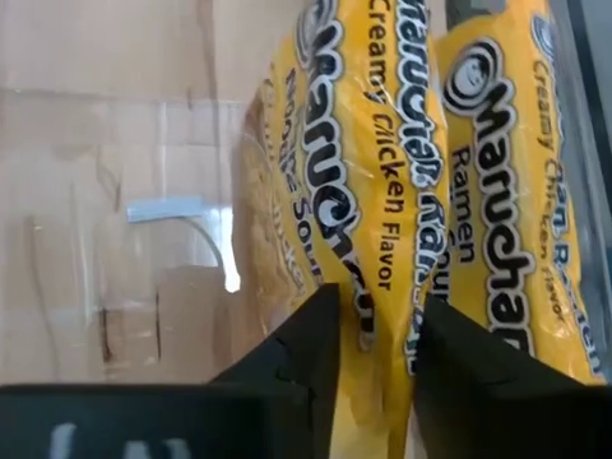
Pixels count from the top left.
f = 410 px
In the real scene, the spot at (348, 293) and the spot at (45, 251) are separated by 14.5 centimeters, point to point.
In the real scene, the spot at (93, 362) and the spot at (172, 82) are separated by 13.1 centimeters, point to point.
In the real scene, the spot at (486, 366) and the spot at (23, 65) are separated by 21.5 centimeters, point to point.
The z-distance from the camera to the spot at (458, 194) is 12.7 centimeters.
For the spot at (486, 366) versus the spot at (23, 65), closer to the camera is the spot at (486, 366).
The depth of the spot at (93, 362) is 17.2 centimeters.
